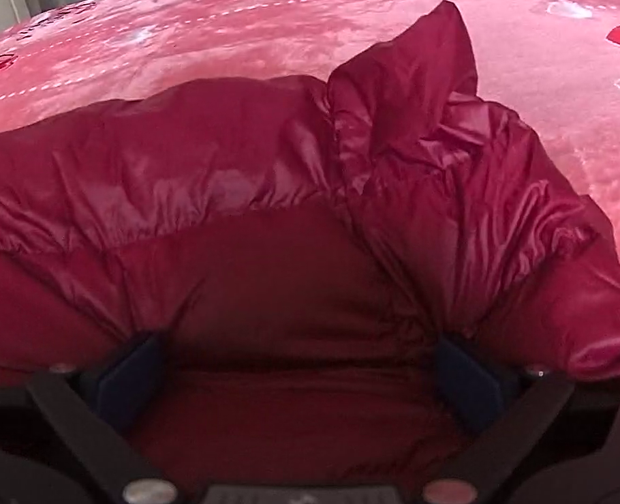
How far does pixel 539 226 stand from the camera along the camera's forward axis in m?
0.13

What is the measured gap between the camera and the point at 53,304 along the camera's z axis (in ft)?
0.47

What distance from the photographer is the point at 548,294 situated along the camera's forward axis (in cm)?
11.9

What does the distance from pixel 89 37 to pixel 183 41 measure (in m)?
0.25

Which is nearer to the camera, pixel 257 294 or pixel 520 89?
pixel 257 294

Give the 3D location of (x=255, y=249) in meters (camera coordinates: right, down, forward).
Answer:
(-0.016, -0.001, 0.147)

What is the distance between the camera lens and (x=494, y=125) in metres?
0.14

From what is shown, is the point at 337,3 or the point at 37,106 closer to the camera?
the point at 37,106

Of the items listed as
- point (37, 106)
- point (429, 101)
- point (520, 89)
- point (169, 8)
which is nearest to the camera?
point (429, 101)

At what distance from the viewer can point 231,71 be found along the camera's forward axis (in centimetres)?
40.4

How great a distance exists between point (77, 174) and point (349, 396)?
10.9cm

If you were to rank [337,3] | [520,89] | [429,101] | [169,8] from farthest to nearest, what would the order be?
[169,8], [337,3], [520,89], [429,101]

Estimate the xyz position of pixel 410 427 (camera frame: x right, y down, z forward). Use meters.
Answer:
(0.026, 0.046, 0.125)

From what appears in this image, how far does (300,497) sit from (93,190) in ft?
0.41

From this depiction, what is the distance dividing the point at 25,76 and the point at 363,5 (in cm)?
43.6

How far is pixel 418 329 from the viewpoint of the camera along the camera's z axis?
14.1cm

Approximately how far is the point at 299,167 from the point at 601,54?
0.32 m

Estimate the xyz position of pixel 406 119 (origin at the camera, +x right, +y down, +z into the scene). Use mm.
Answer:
(29, -40, 149)

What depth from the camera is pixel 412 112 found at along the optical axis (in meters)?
0.15

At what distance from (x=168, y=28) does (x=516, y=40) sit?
1.373 feet

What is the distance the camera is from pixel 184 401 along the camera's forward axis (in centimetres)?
13.6

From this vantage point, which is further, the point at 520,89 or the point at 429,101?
the point at 520,89

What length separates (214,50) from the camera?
0.46 metres
